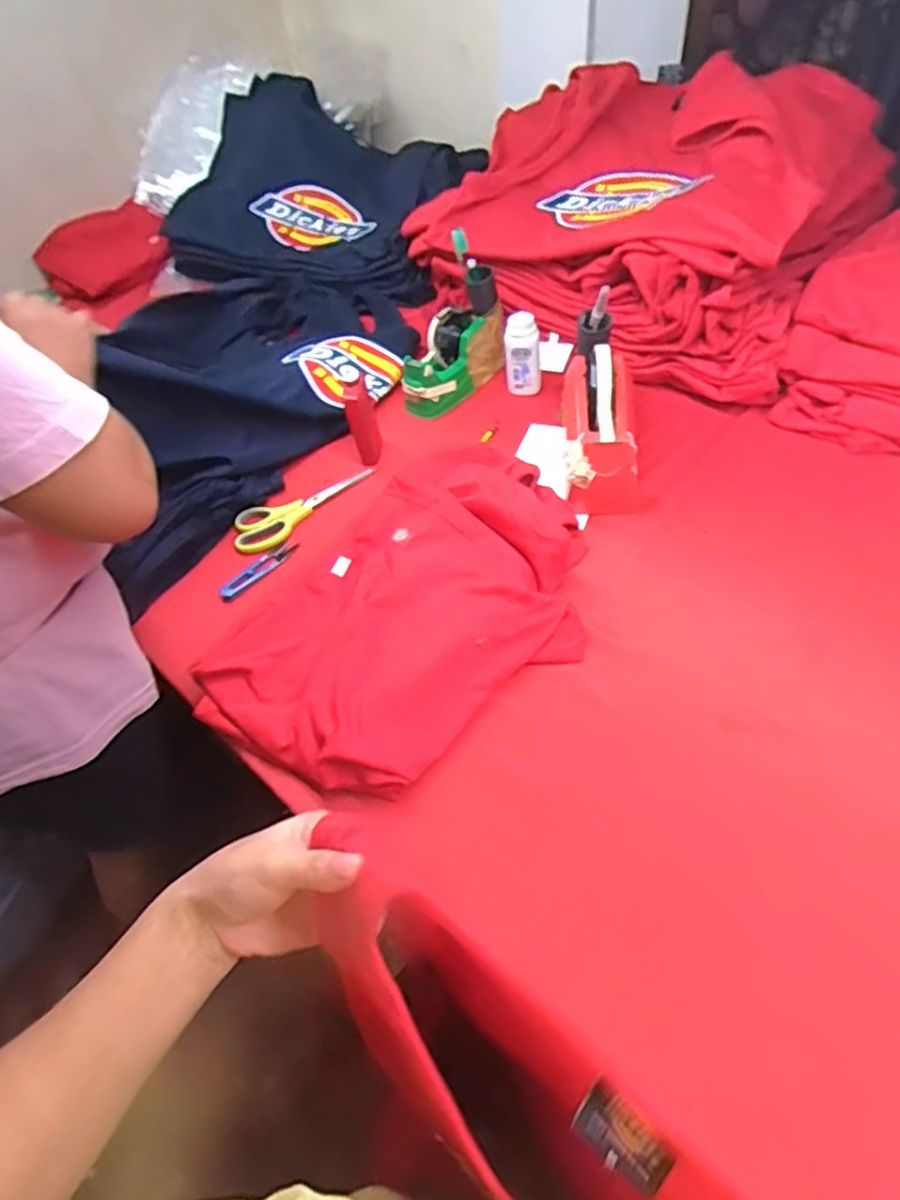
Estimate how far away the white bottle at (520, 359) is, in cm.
85.4
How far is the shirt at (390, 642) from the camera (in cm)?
63.4
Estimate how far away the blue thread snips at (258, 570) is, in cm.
74.1
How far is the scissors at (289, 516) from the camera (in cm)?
80.2
